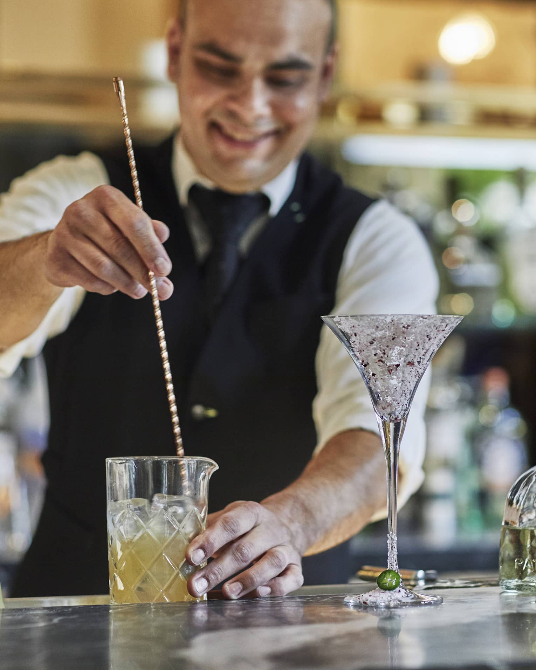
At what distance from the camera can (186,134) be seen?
167 centimetres

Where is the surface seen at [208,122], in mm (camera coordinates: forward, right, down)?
(1582, -104, -373)

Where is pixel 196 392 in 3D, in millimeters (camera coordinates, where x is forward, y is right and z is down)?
(1572, -125, 101)

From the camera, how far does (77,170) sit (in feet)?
5.51

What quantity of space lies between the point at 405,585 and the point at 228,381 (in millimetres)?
643

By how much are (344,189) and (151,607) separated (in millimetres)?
1137

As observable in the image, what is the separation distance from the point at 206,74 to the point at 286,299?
0.42 meters

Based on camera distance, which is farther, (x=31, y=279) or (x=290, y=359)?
(x=290, y=359)

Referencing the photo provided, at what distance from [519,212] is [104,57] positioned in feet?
4.49

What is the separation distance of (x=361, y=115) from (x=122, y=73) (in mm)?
719

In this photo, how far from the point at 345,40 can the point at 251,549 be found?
6.72ft

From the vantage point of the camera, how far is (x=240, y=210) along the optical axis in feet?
5.49

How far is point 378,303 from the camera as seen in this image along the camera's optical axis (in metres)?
1.56

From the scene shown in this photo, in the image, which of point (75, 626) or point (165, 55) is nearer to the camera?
point (75, 626)

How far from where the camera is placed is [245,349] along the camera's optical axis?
162 cm

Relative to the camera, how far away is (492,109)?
2.74 m

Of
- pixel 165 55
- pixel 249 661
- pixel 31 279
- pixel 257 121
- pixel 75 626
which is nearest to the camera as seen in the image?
pixel 249 661

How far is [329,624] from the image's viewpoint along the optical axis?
0.72 m

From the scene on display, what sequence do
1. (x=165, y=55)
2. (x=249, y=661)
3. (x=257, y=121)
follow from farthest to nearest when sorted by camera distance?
(x=165, y=55) → (x=257, y=121) → (x=249, y=661)

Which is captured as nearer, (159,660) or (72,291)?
(159,660)

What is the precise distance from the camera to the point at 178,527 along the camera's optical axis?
2.79 feet

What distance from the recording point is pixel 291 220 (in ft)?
5.64

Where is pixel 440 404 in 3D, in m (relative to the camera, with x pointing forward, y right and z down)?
(2.70, 0.52, 0.21)
